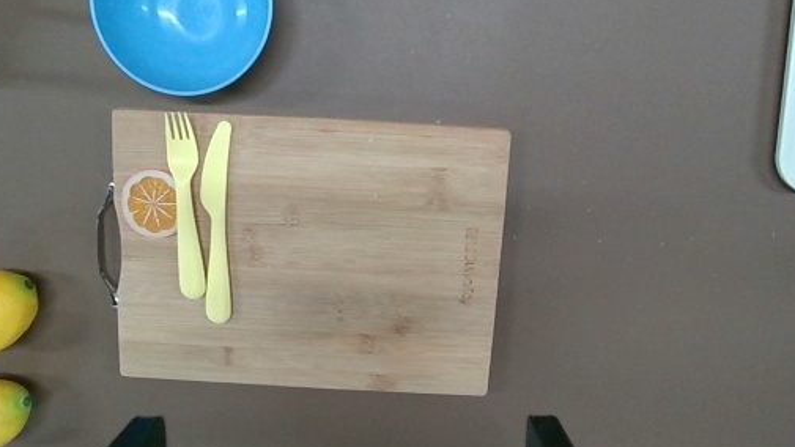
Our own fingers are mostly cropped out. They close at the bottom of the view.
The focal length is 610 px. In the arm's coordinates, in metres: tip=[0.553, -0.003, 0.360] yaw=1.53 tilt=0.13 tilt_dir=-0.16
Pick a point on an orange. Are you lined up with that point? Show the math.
Orange: at (148, 206)
Where the gripper would land: (379, 183)
Error right in the image ~ -0.193 m
Error up in the image ~ -0.015 m
Image right, in the arm's axes = (cos(yaw), sin(yaw)) = (cos(1.53), sin(1.53)) = (0.041, 0.999)
Image up, in the arm's axes = (-sin(yaw), cos(yaw)) = (-0.999, 0.041)
Move = error right * image right + error up * image up = -0.193 * (0.041, 0.999) + (-0.015) * (-0.999, 0.041) = (0.007, -0.193) m
Target = tip + move = (0.553, -0.003) + (0.007, -0.193) = (0.560, -0.196) m
Length of the move = sqrt(0.007**2 + (-0.193)**2) = 0.193 m
Lined up (within 0.02 m)? 0.193 >= 0.02, so no
